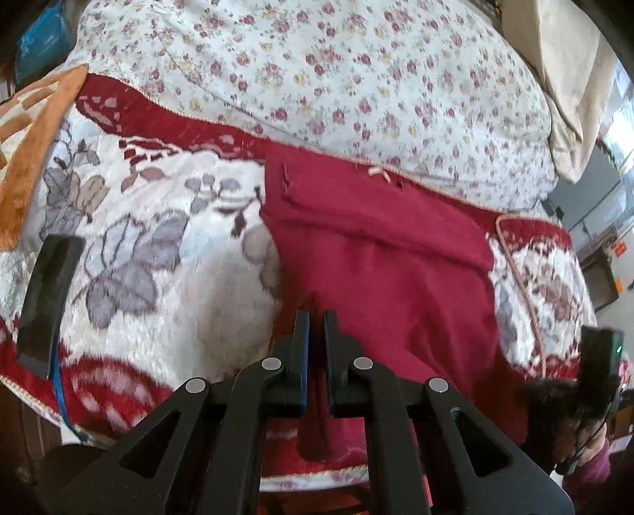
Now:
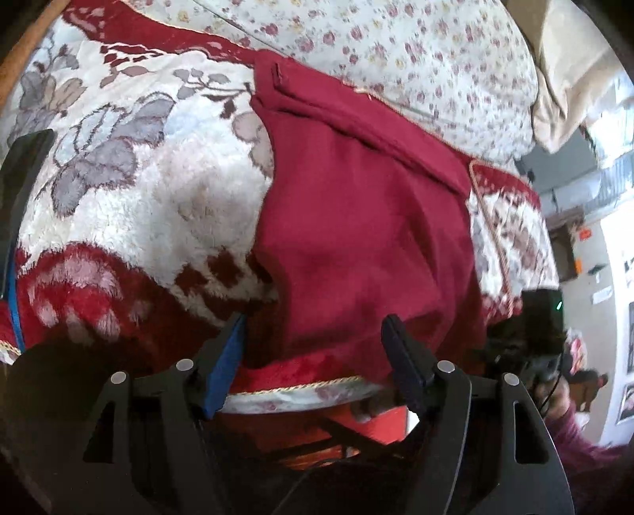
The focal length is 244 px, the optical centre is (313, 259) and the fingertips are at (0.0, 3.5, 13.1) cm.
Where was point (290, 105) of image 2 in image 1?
[297, 217]
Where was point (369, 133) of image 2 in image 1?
[381, 232]
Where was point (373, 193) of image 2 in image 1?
[385, 299]
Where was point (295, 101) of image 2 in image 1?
[302, 212]
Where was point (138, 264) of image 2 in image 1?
[165, 381]
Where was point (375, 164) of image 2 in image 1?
[388, 265]
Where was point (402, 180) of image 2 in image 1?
[417, 274]
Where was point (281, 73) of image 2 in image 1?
[288, 179]
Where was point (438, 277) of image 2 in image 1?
[455, 369]
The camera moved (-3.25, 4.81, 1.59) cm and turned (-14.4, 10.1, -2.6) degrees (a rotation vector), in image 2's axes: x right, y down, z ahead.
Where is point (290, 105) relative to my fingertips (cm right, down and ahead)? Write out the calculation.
Same point in image 1: (297, 217)
Lens distortion: too large to triangulate
Estimated depth ≈ 21.1 cm
Right of the camera ≈ -2.4 cm
Down from the camera ≈ -15.5 cm
Offset = (right, down, depth) - fingertips = (-2.4, -15.5, 21.1) - (0.0, 3.5, 13.1) = (-2.4, -19.0, 8.0) cm
Between the fingers? no
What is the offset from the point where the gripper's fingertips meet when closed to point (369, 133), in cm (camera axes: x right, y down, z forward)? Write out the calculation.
Same point in image 1: (381, 232)
Lens distortion: too large to triangulate
Estimated depth ≈ 25.4 cm
Right of the camera ≈ 6.5 cm
Down from the camera ≈ -14.8 cm
Offset = (right, down, depth) - fingertips = (6.5, -14.8, 25.4) - (0.0, 3.5, 13.1) = (6.5, -18.3, 12.3) cm
Between the fingers? no
